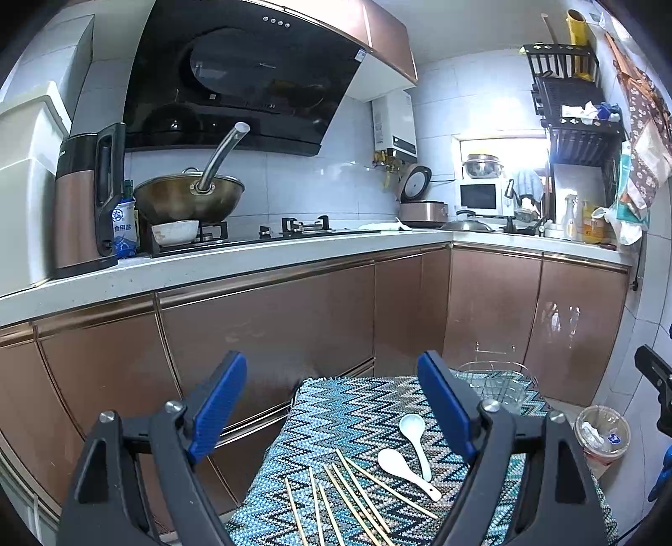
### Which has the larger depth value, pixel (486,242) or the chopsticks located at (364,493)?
pixel (486,242)

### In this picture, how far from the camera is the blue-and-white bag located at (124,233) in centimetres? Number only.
50.7

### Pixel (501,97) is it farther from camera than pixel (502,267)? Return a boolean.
True

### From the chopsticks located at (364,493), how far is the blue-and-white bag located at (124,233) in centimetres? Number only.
77.7

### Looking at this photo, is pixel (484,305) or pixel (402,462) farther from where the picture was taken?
pixel (484,305)

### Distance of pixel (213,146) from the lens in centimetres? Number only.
84.4

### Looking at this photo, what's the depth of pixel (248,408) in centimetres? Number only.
51.4

